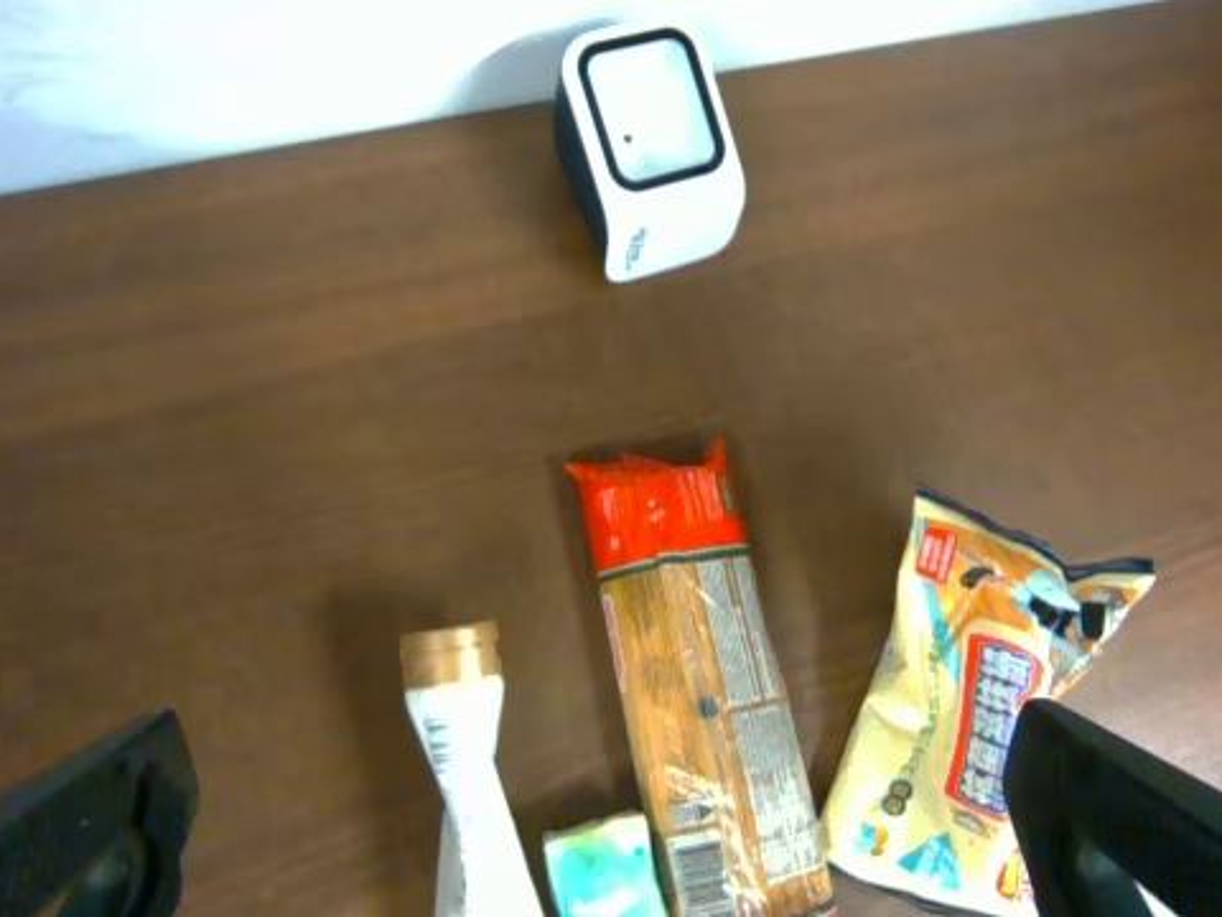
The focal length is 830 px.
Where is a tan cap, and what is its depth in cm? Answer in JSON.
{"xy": [446, 653], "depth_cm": 38.8}
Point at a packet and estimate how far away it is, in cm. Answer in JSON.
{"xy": [696, 666], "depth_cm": 41.9}
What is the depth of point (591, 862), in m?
0.394
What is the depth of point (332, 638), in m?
0.434
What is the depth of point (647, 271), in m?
0.517
